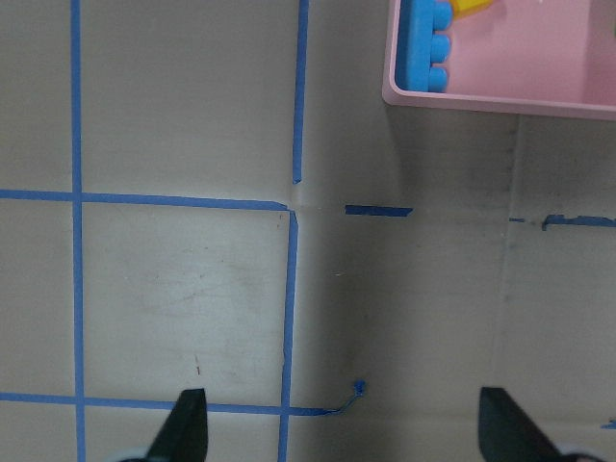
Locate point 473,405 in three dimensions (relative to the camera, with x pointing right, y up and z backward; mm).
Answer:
(189, -201, -519)

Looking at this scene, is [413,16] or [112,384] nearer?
[413,16]

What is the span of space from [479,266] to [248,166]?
27.8 cm

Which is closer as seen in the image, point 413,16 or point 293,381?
point 413,16

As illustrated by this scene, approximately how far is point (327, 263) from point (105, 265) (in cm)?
24.9

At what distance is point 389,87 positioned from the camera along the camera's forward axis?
1.298 feet

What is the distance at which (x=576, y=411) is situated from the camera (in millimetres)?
519

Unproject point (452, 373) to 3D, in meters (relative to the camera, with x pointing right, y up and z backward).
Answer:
(0.164, -0.163, -0.514)

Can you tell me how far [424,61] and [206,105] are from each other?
0.228 m

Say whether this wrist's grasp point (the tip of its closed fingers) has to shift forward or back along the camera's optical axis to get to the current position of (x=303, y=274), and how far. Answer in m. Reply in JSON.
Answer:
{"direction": "forward", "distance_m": 0.340}

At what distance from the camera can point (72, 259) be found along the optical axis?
0.499 m

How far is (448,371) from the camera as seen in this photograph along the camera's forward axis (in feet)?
1.686

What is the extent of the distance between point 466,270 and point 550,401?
188 millimetres

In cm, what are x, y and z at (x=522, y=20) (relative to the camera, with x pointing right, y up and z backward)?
(21.9, 22.0, -46.0)

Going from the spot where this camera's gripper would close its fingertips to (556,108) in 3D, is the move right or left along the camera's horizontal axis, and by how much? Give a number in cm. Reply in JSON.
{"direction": "right", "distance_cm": 20.2}

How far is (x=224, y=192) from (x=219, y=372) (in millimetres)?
208

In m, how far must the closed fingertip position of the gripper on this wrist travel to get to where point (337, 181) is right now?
0.345

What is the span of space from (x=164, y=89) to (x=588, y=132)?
0.456m

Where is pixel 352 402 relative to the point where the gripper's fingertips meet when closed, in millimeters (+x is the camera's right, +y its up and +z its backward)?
(37, -140, -359)

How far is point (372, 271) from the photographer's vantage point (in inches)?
19.65

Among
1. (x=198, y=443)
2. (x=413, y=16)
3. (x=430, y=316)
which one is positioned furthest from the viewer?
(x=430, y=316)

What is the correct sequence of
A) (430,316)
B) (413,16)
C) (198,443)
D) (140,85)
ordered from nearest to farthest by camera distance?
1. (198,443)
2. (413,16)
3. (140,85)
4. (430,316)

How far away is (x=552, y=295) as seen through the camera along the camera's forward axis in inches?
19.74

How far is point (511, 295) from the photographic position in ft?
1.646

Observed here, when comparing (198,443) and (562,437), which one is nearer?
(198,443)

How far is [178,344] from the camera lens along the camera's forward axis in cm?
51.2

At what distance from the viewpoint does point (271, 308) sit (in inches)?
19.91
